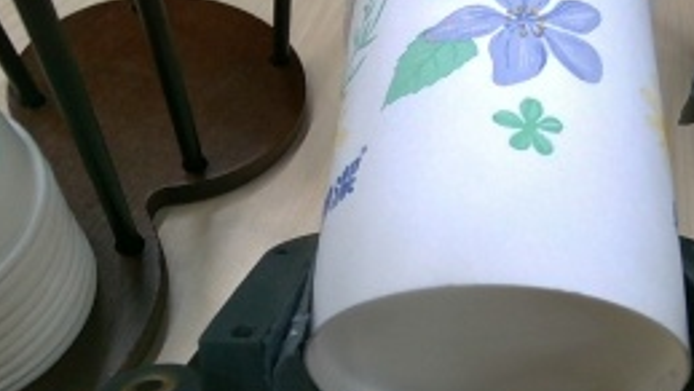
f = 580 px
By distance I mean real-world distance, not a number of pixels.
<question>what is distance between the spot at pixel (612, 194) and the spot at pixel (435, 360)
Tell me briefly.</question>
<answer>Estimated: 30 millimetres.</answer>
<question>Depth to the spot at pixel (9, 362), please. Tell me briefly.</question>
<answer>Around 155 millimetres.</answer>
<question>Could you work out the distance between the spot at pixel (9, 362) and the spot at pixel (405, 132)? Tell me briefly.</question>
<answer>Around 133 millimetres.</answer>
<question>Pick the nearer of the spot at pixel (9, 153) and the spot at pixel (405, 132). Answer in a sentence.</question>
<answer>The spot at pixel (405, 132) is the nearer one.</answer>
<question>Is the spot at pixel (277, 194) out past 300 millimetres from the camera?</question>
<answer>No</answer>
<question>Compute the depth of the spot at pixel (499, 354) in camera coordinates. Tell me briefly.</question>
<answer>Depth: 68 millimetres.</answer>
<question>What's the range from the camera to the spot at pixel (612, 194)? Tell me briefly.</question>
<answer>About 61 millimetres from the camera.</answer>
